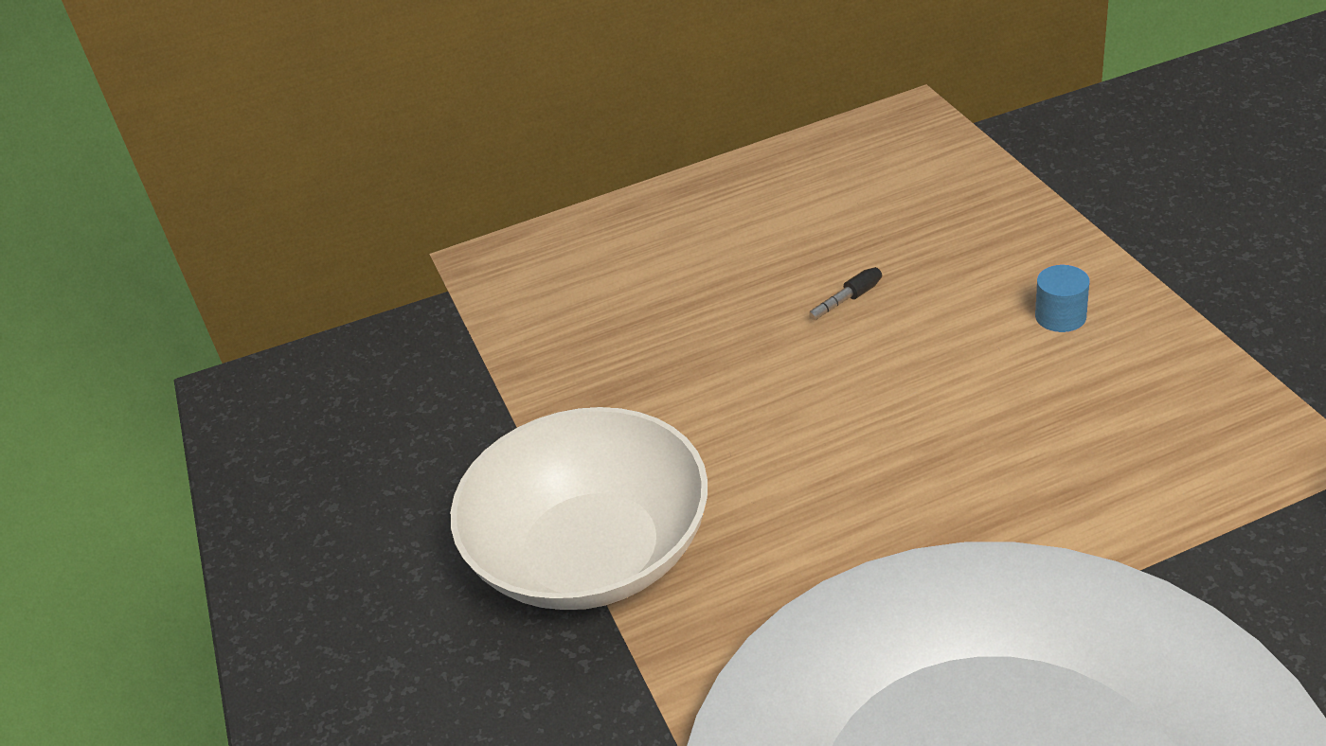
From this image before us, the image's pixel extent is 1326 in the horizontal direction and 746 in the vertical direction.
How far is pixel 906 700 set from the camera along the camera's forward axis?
605 mm

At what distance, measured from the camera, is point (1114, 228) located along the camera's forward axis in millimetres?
832

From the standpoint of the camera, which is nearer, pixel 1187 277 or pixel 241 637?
pixel 241 637

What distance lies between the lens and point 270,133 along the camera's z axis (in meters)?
1.10

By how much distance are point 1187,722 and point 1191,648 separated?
0.03 metres

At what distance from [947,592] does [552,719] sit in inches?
7.19

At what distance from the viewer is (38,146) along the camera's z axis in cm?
243.2

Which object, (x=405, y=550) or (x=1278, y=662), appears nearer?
(x=1278, y=662)

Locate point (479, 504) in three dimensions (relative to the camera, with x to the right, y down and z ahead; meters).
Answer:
(-0.089, 0.064, 0.697)

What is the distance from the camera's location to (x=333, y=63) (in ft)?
3.56

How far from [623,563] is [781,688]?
0.11 metres

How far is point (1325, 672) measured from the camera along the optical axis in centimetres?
59.4

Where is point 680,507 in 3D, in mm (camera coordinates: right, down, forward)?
(8, 65, 691)

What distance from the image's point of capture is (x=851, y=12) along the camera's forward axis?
121.7cm

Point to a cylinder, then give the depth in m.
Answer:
(1062, 298), 0.756 m

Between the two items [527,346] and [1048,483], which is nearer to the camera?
[1048,483]

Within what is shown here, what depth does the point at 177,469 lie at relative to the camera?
1.77 meters

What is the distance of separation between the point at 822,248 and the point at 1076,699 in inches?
13.44
